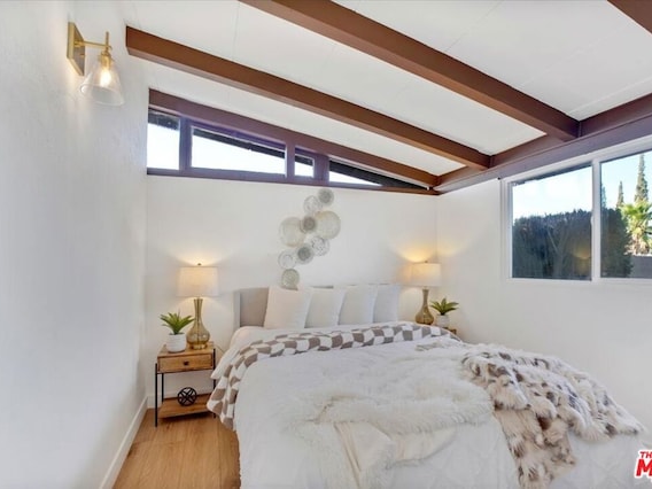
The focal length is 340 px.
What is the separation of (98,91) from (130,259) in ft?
4.77

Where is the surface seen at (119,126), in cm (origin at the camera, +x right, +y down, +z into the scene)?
(-132, -76, 218)

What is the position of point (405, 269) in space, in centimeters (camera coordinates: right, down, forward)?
(95, 29, 408)

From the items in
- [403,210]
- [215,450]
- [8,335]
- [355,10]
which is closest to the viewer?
[8,335]

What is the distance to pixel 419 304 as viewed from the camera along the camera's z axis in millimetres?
4192

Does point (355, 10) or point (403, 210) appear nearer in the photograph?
point (355, 10)

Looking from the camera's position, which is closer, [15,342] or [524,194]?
[15,342]

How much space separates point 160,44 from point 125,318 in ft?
6.59

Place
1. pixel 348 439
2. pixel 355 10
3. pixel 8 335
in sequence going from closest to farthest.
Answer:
pixel 8 335
pixel 348 439
pixel 355 10

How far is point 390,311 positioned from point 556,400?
6.66 feet

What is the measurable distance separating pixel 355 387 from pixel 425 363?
0.60 m

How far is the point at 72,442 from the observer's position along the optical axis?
143 centimetres

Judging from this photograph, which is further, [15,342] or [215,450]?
[215,450]

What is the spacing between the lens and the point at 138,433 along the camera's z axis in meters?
2.62

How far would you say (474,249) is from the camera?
380 centimetres

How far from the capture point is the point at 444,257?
4.24 meters

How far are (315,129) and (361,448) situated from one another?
3.09 meters

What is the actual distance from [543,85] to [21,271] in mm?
2916

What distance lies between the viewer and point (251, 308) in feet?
10.9

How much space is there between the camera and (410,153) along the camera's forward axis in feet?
12.7

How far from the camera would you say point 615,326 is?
8.17 ft

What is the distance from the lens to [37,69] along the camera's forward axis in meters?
1.10

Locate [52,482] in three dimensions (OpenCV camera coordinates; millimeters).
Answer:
(-994, 864, 1228)
